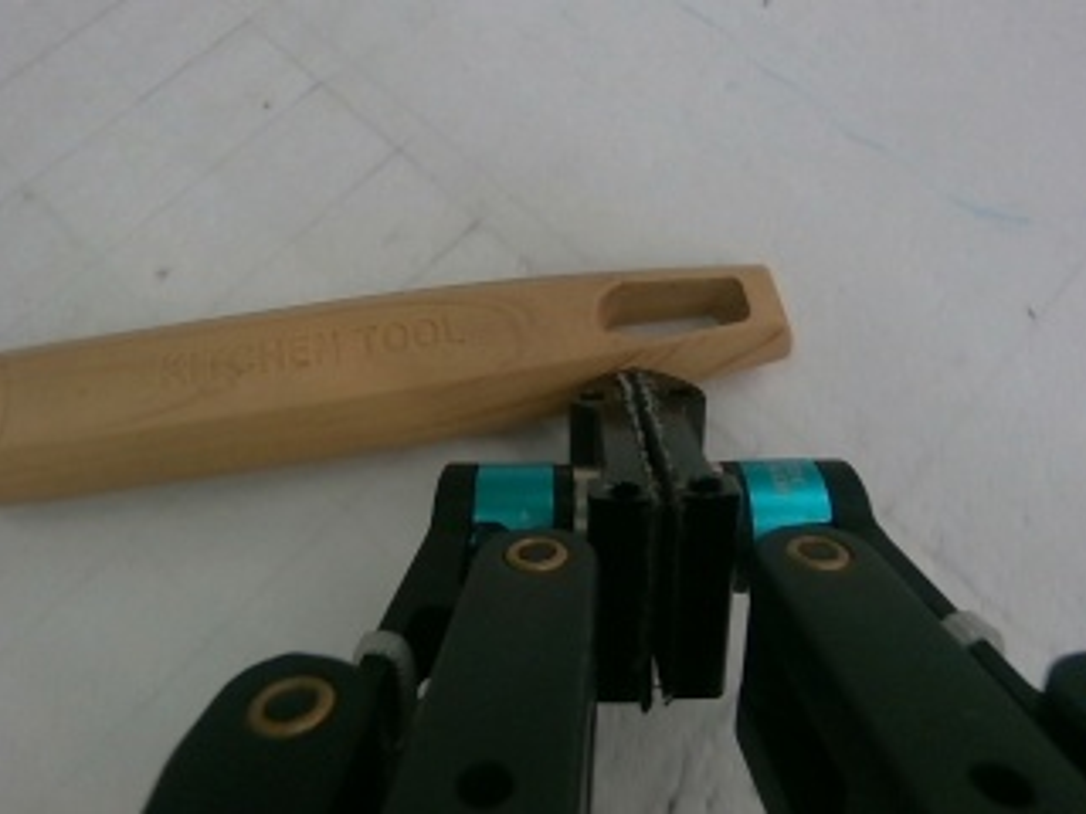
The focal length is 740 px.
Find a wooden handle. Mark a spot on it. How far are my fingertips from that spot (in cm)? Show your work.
Where the fingertips would meet: pixel (610, 449), depth ≈ 11.2 cm
Wooden handle: pixel (232, 395), depth ≈ 9.9 cm
Ahead = object depth − fingertip depth = 9.9 − 11.2 = -1.3 cm
Right of the fingertips ≈ -5.2 cm
Down from the fingertips ≈ -0.8 cm
Distance = √(ahead² + right² + down²) = √((-1.3)² + (-5.2)² + (-0.8)²) = 5.4 cm
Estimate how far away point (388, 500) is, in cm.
11.0
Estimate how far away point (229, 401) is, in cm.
9.9
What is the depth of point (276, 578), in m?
0.106
